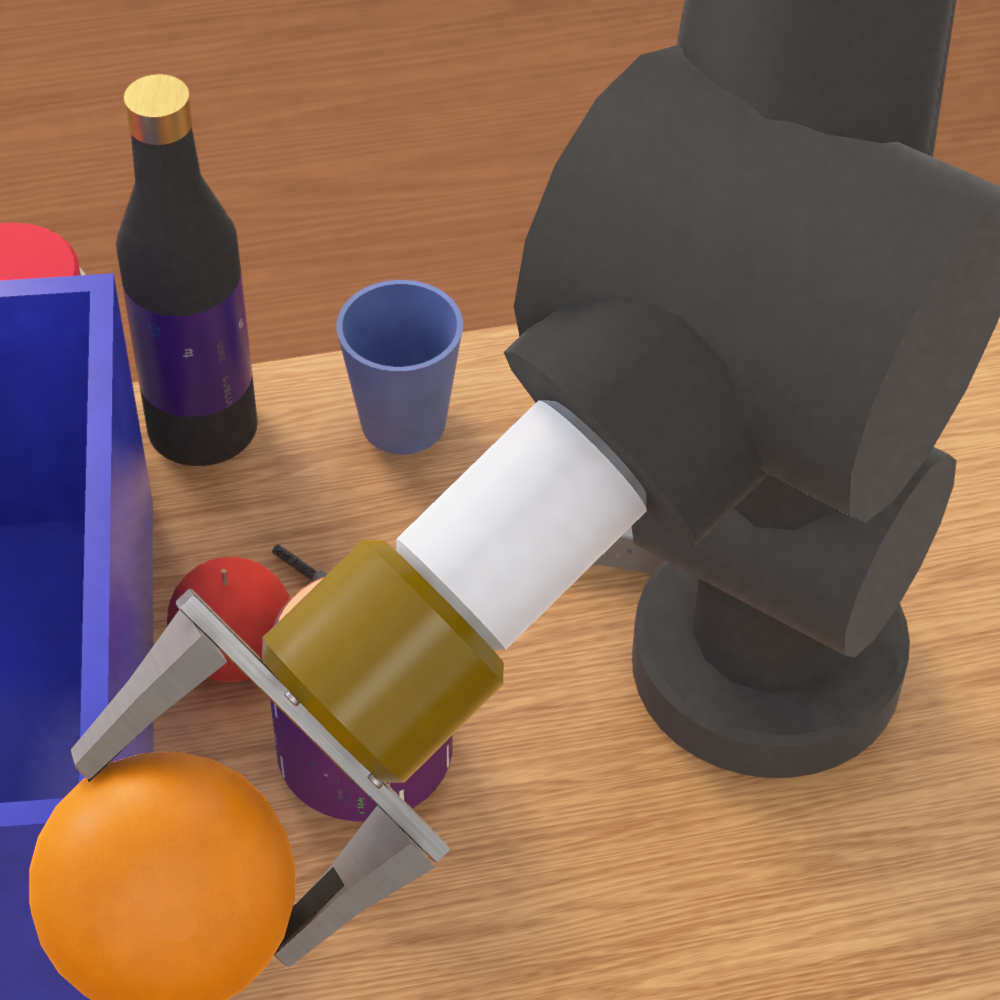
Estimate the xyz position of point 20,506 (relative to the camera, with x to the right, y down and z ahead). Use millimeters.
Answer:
(-248, 3, 1187)

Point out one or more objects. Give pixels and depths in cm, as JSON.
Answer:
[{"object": "bolt", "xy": [297, 563], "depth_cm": 117.9}, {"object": "cup", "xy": [401, 340], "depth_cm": 123.5}]

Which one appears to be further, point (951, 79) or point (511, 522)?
point (951, 79)

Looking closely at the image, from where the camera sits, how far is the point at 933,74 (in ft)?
2.185

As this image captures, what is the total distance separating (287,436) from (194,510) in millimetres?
69

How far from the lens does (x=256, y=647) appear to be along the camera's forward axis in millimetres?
1105

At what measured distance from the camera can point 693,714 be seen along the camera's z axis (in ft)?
3.574

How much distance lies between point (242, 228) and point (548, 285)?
1947 millimetres

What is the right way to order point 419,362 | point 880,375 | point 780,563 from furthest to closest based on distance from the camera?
1. point 419,362
2. point 780,563
3. point 880,375

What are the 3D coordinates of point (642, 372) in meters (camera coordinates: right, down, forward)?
(0.039, -0.035, 0.628)

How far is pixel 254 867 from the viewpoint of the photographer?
0.624 m

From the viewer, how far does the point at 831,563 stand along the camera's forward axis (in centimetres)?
98.9

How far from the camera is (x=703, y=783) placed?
110.4 centimetres

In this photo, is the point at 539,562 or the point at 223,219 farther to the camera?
the point at 223,219

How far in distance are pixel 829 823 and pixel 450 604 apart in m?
0.497

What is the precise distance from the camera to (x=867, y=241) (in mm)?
612

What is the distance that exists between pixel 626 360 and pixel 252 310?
74.07 inches

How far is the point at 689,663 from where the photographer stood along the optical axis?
1.106 meters
